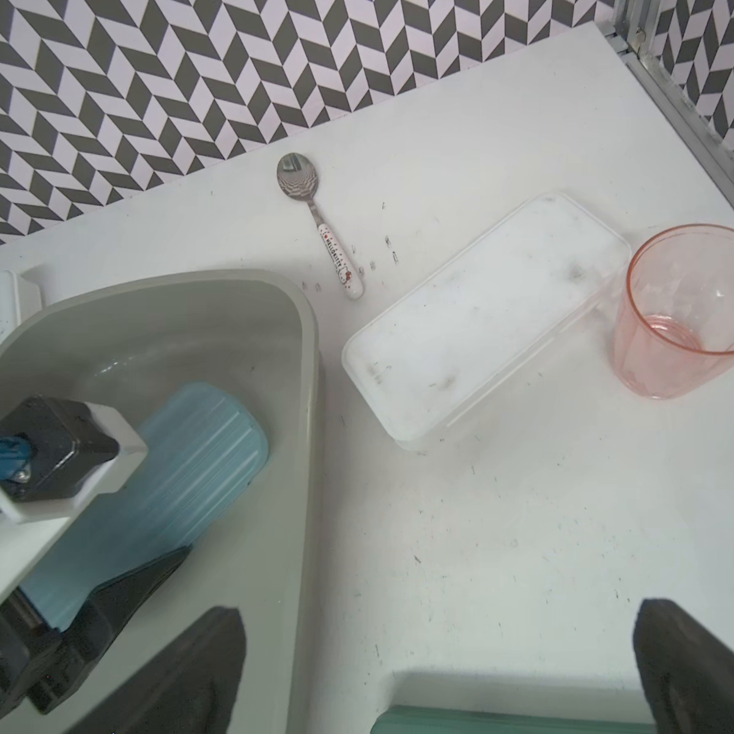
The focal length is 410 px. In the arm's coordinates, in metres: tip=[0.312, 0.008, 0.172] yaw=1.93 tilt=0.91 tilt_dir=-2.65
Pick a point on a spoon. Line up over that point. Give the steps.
Spoon: at (322, 229)
Where the gripper would land: (461, 598)
Error right in the image ≈ -0.109 m
Error up in the image ≈ 0.277 m
Image right, in the arm's axes = (cos(yaw), sin(yaw)) = (cos(1.93), sin(1.93)) = (-0.352, 0.936)
Image up, in the arm's axes = (-sin(yaw), cos(yaw)) = (-0.936, -0.352)
Move = error right * image right + error up * image up = -0.109 * (-0.352, 0.936) + 0.277 * (-0.936, -0.352) = (-0.221, -0.200) m
Goal = tip + move = (0.312, 0.008) + (-0.221, -0.200) = (0.091, -0.192) m
Distance to move = sqrt((-0.221)^2 + (-0.200)^2) = 0.298 m
Lined up to begin with (within 0.02 m)? 0.298 >= 0.02, so no
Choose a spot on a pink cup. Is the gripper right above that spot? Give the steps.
Pink cup: at (703, 311)
Where the gripper would land: (461, 598)
Error right in the image ≈ 0.161 m
Error up in the image ≈ 0.154 m
Image right, in the arm's axes = (cos(yaw), sin(yaw)) = (cos(1.93), sin(1.93)) = (-0.352, 0.936)
Image up, in the arm's axes = (-sin(yaw), cos(yaw)) = (-0.936, -0.352)
Move = error right * image right + error up * image up = 0.161 * (-0.352, 0.936) + 0.154 * (-0.936, -0.352) = (-0.201, 0.096) m
Goal = tip + move = (0.312, 0.008) + (-0.201, 0.096) = (0.111, 0.104) m
Distance to move = sqrt((-0.201)^2 + 0.096^2) = 0.223 m
Lined up (within 0.02 m)? 0.223 >= 0.02, so no
